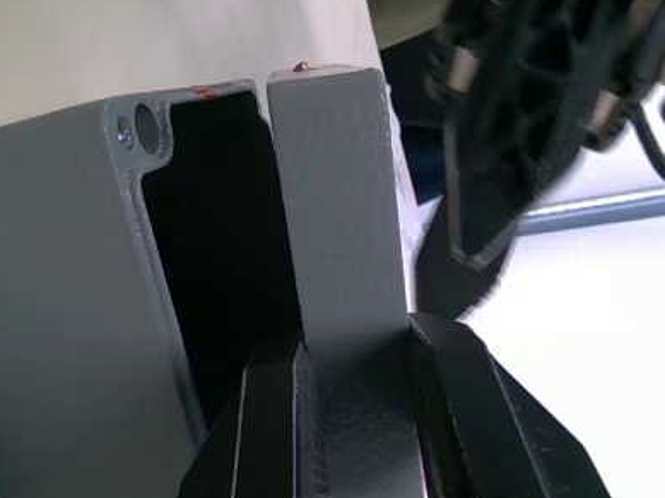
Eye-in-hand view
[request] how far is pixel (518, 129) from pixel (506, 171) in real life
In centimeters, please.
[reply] 0.9 centimeters
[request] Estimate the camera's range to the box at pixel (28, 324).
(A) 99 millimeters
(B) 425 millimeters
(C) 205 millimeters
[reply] A
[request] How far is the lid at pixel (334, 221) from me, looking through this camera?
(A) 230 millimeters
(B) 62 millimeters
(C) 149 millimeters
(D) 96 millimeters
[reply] D
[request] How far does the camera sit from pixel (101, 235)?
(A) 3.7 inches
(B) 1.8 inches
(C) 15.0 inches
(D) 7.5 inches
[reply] A
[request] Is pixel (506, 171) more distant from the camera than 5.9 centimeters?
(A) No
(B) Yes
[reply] B
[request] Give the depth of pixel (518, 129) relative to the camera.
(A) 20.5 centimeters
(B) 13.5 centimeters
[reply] B
